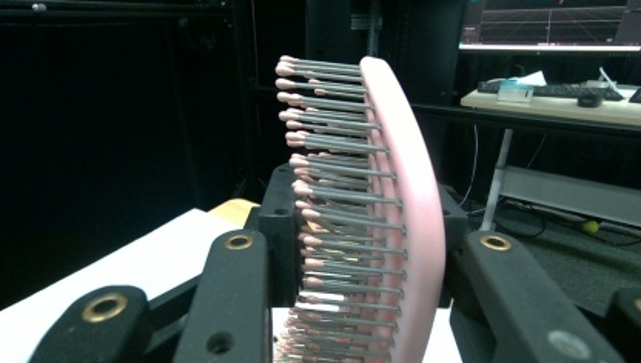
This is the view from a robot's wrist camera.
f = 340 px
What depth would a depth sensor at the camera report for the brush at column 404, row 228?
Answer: 2.9 inches
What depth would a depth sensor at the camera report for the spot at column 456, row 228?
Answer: 3.0 inches
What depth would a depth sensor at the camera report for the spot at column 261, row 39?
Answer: 54.9 inches
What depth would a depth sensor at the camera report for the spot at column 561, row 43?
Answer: 48.2 inches
